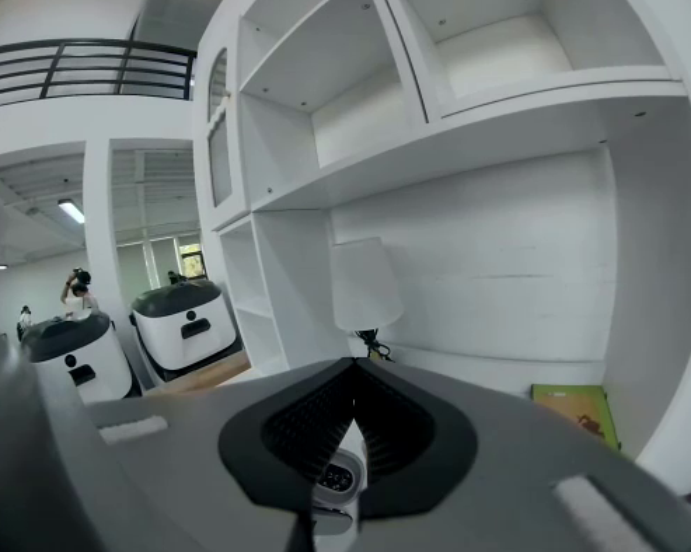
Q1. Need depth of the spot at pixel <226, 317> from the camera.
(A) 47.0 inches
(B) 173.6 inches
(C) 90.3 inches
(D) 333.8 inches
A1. A

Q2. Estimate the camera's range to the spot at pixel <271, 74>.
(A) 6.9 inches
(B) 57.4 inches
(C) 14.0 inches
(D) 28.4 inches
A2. C

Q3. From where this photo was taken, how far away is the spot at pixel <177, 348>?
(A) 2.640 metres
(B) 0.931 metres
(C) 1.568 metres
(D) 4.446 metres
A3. B

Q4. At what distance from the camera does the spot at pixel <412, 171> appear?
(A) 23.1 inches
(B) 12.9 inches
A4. B

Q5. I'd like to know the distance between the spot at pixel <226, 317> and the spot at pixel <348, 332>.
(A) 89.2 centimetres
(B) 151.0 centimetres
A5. A

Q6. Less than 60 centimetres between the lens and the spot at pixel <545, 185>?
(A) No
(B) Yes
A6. B

